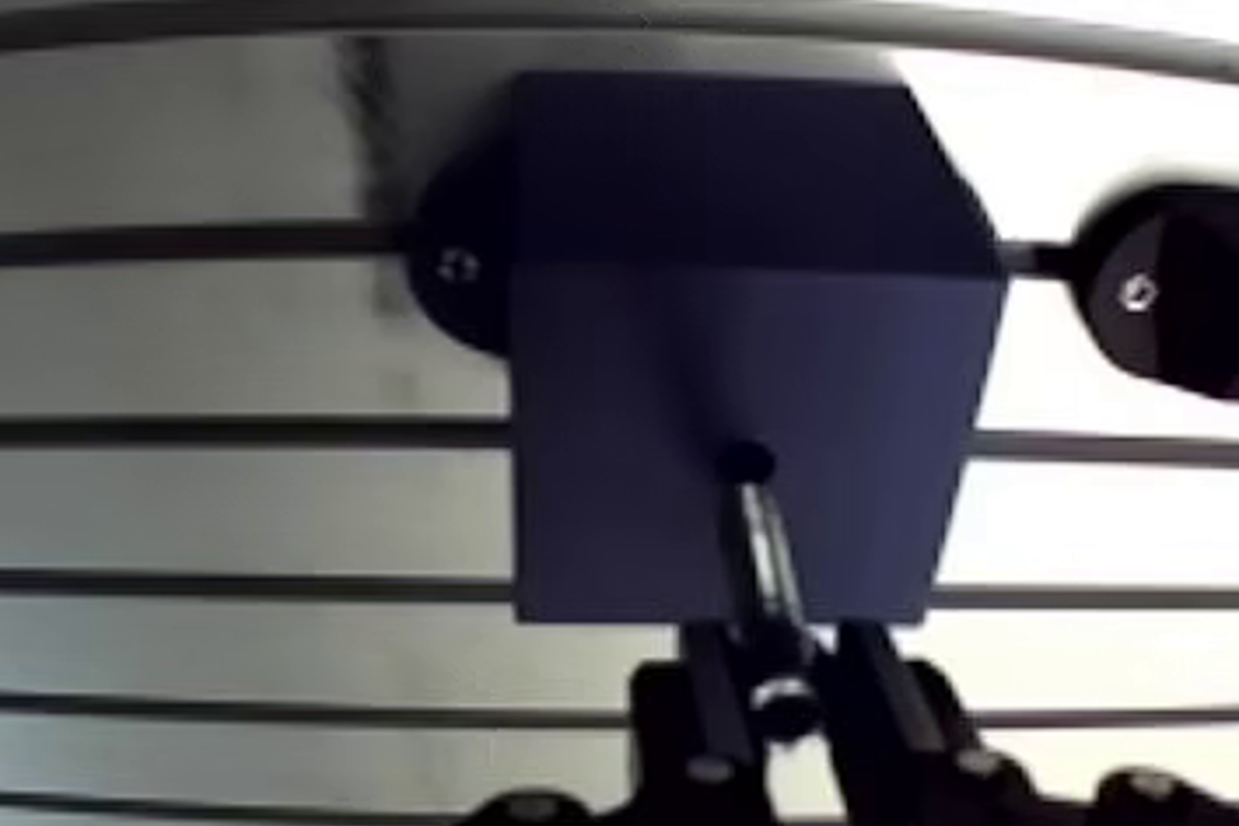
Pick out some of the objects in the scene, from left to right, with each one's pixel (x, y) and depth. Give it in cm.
1. black oval plastic part: [460, 232]; 25.4 cm
2. dark blue box: [803, 271]; 18.9 cm

